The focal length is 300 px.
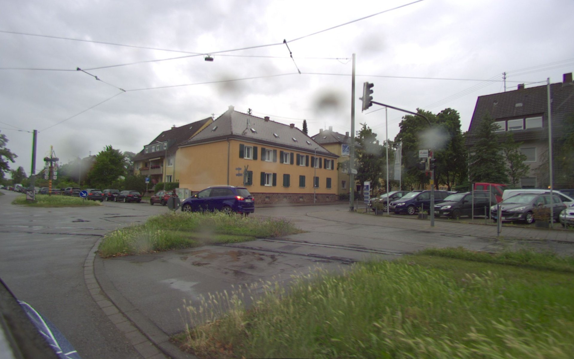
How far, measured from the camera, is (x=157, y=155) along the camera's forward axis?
50165 mm

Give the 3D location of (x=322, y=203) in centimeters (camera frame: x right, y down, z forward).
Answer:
(562, 335, 4161)

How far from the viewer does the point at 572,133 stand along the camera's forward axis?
82.7 feet

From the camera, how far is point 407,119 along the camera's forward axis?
35.0 m

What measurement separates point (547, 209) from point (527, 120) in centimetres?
2202

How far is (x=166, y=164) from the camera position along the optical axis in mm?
48458

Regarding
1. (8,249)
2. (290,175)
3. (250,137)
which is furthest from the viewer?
(290,175)

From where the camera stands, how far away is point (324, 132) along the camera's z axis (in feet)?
186

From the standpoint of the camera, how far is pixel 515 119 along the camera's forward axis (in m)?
30.8

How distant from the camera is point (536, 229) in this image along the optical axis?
13411 mm

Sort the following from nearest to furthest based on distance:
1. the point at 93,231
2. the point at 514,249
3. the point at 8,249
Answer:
the point at 8,249, the point at 93,231, the point at 514,249

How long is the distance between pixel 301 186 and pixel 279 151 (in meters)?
5.85

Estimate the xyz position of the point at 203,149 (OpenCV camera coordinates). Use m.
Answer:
(-8.86, -3.13, 33.43)

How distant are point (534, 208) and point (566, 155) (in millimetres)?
17808

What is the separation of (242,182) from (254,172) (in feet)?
7.05

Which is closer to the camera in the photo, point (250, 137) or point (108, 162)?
point (250, 137)

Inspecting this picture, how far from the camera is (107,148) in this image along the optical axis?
182 feet

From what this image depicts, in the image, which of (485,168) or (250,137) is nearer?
(485,168)

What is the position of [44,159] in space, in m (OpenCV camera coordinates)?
(-25.11, -1.97, 31.40)

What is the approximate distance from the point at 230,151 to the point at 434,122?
23292mm

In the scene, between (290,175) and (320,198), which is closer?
(290,175)

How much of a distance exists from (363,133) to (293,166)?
51.7 ft

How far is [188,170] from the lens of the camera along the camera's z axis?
3541cm
